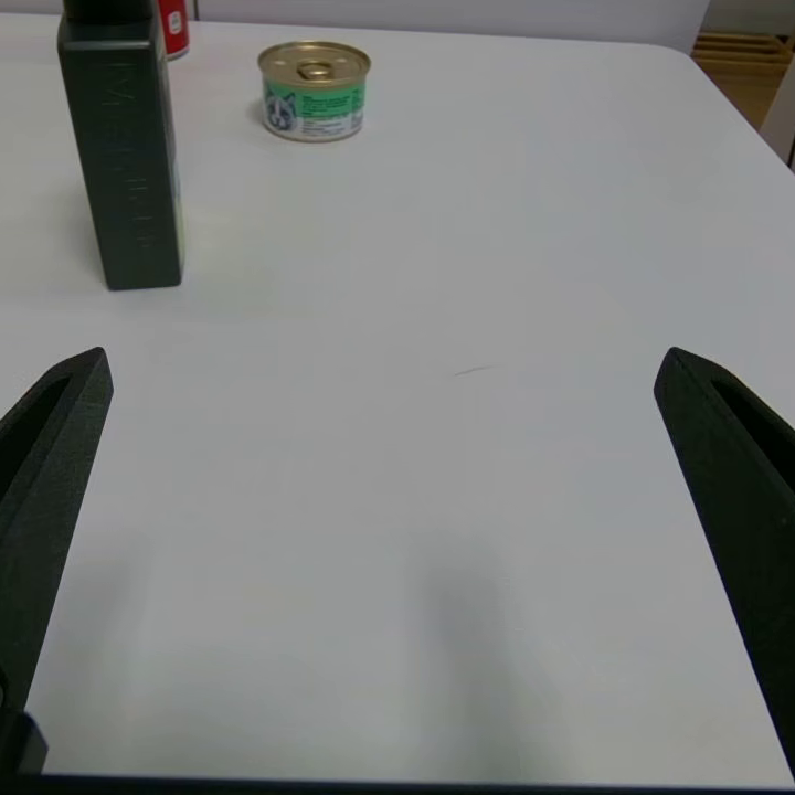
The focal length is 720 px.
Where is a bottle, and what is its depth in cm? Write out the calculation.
Position in the image: (129, 202)
Opposite edges: (77, 147), (172, 137)
Apparent size = √((172 - 77)² + (147 - 137)²) = 96 px
True size ≈ 3.6 cm
Distance from the camera = focal length · true size / apparent size = 720 · 3.6 / 96 = 27.0 cm
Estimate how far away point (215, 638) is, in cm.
20.3
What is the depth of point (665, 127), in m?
0.45
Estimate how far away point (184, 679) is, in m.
0.20
